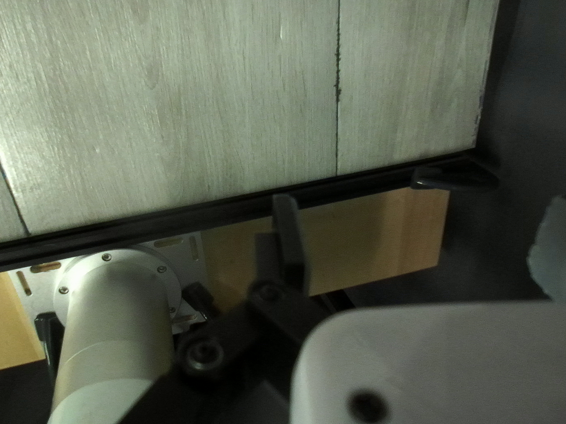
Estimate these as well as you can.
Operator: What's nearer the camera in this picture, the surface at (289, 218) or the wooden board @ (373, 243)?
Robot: The surface at (289, 218)
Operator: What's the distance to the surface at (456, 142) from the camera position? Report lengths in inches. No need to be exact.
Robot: 18 in
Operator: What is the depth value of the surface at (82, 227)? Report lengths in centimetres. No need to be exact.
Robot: 38 cm
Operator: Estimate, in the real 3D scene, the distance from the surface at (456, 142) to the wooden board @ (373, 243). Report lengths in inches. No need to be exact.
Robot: 5 in
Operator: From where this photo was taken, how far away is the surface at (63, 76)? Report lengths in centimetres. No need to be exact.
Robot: 32 cm
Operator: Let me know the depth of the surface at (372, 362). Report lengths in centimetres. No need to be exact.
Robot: 8 cm
